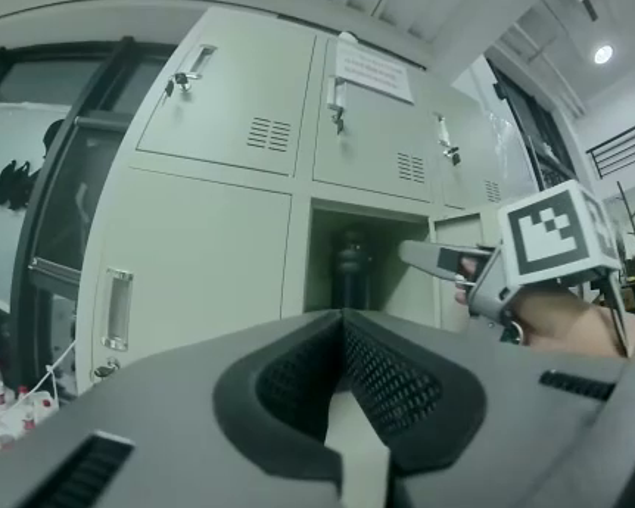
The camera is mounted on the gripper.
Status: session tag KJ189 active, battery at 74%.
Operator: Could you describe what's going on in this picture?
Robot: A gripper is facing a bank of pale lockers, and one of the lower compartments is open with a dark, bottle-like object standing inside. On the right, a hand holds another gripper device with a patterned marker cube, reaching toward the open compartment. There are dark-framed glass panels on the left and a ceiling light at the upper right.
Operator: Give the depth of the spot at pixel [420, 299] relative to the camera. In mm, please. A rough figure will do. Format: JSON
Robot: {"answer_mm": 471}
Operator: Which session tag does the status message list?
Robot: The session tag is KJ189.
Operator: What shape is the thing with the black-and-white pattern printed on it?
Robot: It's shaped like a cube.
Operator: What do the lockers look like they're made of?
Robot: They look like they're made of painted metal.
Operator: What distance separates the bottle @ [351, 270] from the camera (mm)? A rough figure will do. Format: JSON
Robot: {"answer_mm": 448}
